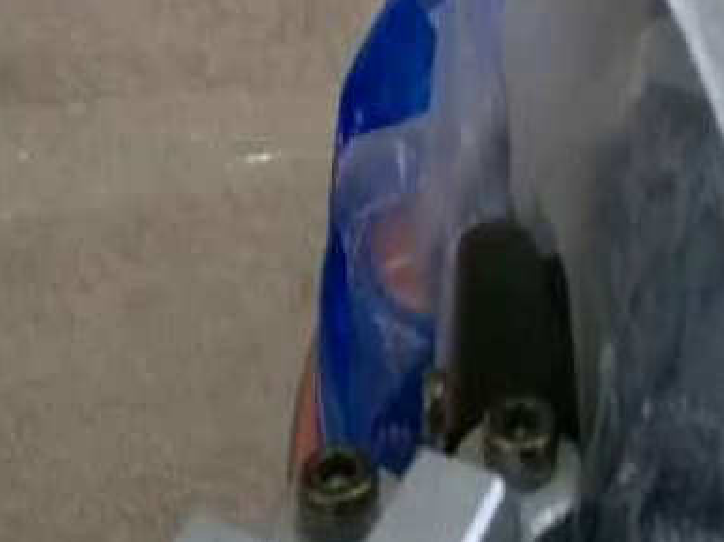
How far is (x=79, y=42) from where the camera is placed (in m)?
0.48

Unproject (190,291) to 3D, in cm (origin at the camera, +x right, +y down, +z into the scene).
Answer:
(-7.9, 0.7, 46.0)

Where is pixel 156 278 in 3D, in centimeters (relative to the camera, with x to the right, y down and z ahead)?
(-9.4, 0.2, 45.7)

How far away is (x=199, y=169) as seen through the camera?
1.561 ft

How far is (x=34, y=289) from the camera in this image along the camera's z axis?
0.44 metres

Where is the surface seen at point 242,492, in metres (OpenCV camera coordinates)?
(-0.052, 0.076, 0.444)

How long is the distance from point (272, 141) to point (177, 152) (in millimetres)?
47

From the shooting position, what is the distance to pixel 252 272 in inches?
18.47

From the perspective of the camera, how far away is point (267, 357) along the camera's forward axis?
0.46 m

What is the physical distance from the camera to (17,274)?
1.448 ft

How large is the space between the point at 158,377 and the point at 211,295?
0.125ft

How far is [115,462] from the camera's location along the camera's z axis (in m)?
0.43

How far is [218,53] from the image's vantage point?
49.4cm

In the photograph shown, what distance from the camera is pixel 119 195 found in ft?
1.52
